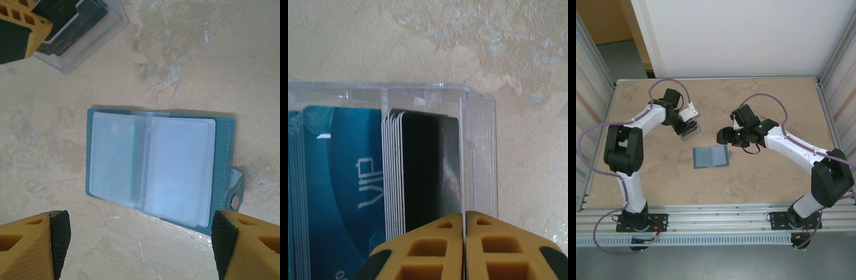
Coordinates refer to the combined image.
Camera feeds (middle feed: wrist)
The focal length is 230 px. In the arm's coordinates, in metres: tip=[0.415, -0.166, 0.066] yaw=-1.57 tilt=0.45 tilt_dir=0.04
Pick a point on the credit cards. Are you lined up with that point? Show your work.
Credit cards: pixel (429, 169)
Spot straight below the gripper: (464, 195)
Error right in the picture: about -0.015 m
Error up in the picture: about 0.020 m
Picture right, in the arm's axes = (cos(yaw), sin(yaw)) = (cos(-1.57), sin(-1.57)) = (0.001, -1.000)
Picture up, in the arm's axes = (-sin(yaw), cos(yaw)) = (1.000, 0.001)
Move = error right * picture right + error up * picture up = -0.015 * (0.001, -1.000) + 0.020 * (1.000, 0.001) = (0.020, 0.015) m
Target = tip + move = (0.415, -0.166) + (0.020, 0.015) = (0.435, -0.151) m
Distance to move = sqrt(0.020^2 + 0.015^2) = 0.025 m
Lined up (within 0.02 m)? 0.025 >= 0.02, so no
